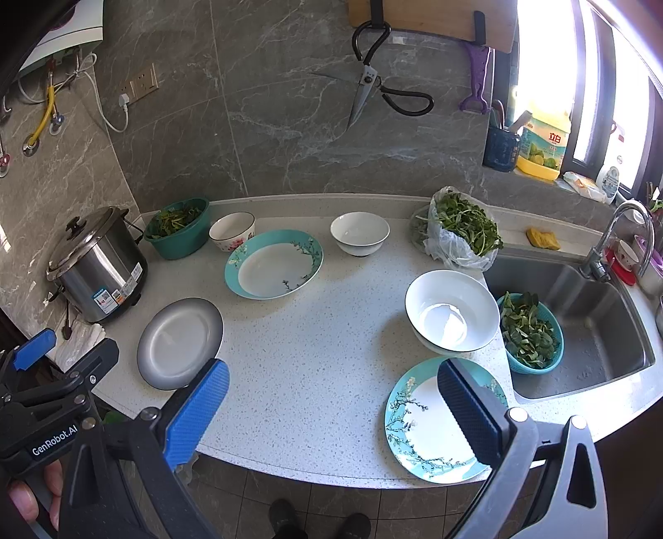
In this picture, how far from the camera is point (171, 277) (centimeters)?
It's roughly 53.8 cm from the lens.
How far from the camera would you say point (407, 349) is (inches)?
It's roughly 14.9 in from the lens.
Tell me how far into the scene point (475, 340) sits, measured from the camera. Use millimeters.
Roughly 372 mm.
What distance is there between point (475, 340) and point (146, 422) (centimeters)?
My estimate is 43.9 cm.
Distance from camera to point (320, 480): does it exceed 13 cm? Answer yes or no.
yes
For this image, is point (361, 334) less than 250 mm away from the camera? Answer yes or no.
no
